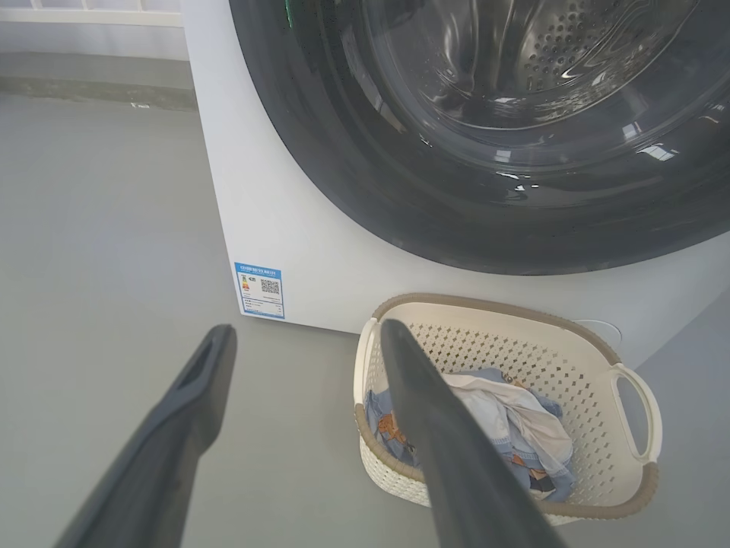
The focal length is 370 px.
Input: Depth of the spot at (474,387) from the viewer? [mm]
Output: 461
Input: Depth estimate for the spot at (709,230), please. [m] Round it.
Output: 0.32
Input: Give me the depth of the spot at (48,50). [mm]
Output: 1064
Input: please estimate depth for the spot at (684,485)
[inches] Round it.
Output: 19
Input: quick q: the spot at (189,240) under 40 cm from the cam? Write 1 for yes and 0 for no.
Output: 0
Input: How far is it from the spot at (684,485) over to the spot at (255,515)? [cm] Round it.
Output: 51
